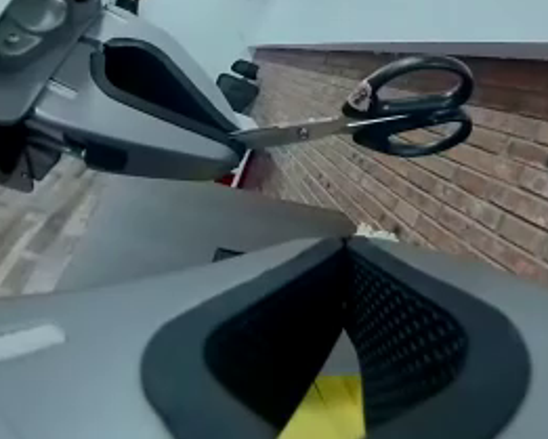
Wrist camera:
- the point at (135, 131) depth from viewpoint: 6 inches.
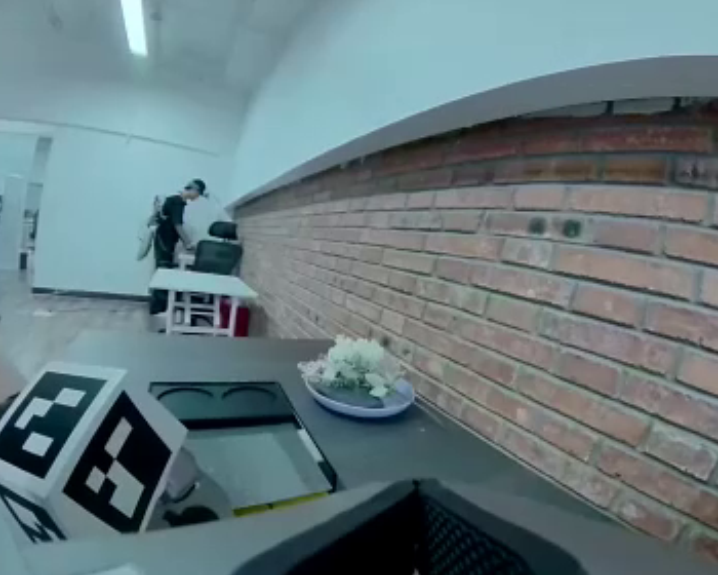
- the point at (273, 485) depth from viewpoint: 11 inches.
